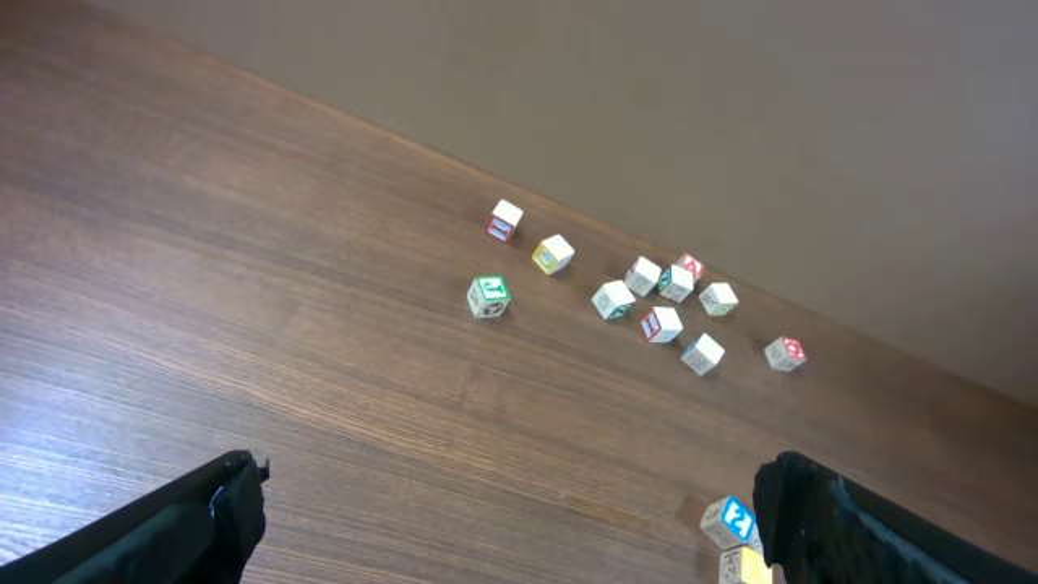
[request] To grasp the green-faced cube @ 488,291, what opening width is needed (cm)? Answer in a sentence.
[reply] To fit around the green-faced cube @ 488,291, the fingers should spread 4.2 centimetres.
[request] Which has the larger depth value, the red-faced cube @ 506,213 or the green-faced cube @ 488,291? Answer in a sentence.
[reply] As for the red-faced cube @ 506,213 and the green-faced cube @ 488,291, the farther away is the red-faced cube.
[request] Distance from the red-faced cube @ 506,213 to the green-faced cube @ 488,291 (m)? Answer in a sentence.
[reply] The direct distance between the green-faced cube @ 488,291 and the red-faced cube @ 506,213 works out to 0.118 metres.
